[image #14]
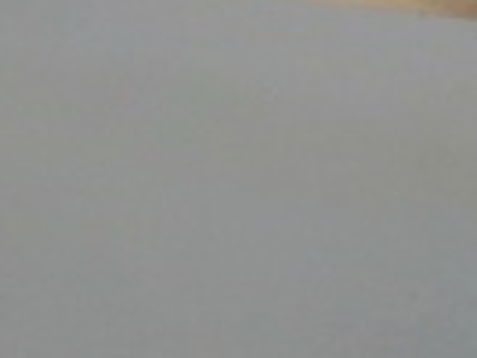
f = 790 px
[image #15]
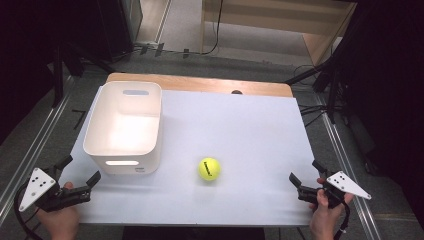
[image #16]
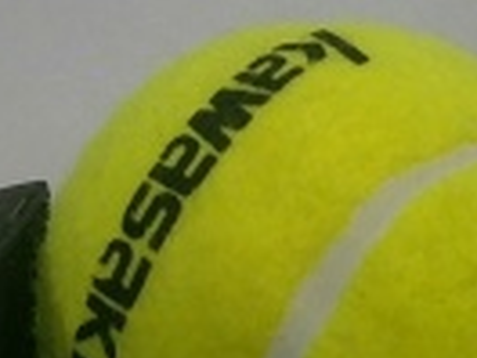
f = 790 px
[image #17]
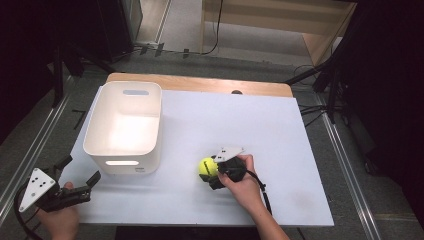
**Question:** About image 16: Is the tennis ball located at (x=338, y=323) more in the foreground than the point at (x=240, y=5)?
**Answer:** yes

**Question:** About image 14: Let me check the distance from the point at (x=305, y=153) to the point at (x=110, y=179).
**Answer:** Best guess: 0.077 m.

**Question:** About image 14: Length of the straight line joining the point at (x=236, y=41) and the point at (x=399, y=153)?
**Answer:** It's about 0.154 m.

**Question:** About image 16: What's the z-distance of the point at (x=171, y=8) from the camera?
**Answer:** It's roughly 0.168 m from the lens.

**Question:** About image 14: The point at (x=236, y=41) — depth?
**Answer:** Depth: 0.431 m.

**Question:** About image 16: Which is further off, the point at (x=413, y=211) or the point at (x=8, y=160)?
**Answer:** The point at (x=8, y=160), it's more distant.

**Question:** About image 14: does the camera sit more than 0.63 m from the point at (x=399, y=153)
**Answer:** no

